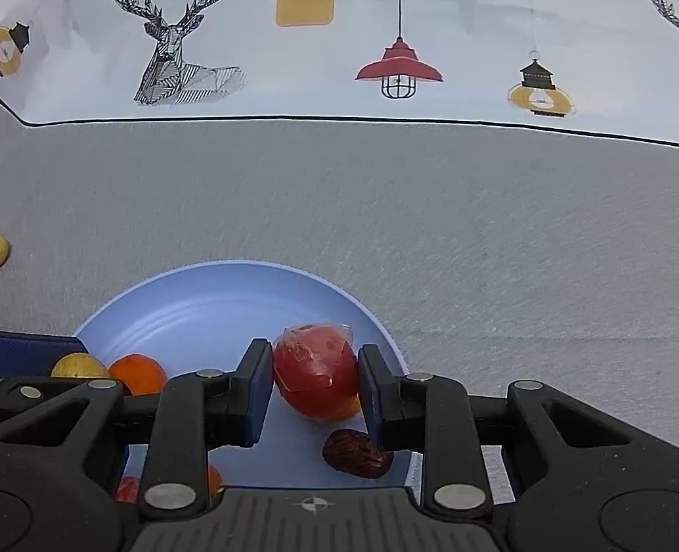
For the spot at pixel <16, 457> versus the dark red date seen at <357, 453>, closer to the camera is the spot at pixel <16, 457>.
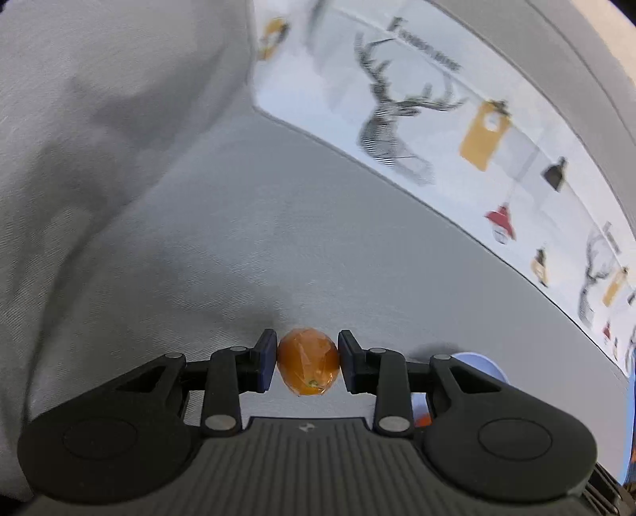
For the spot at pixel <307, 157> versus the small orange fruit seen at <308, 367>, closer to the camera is the small orange fruit seen at <308, 367>.
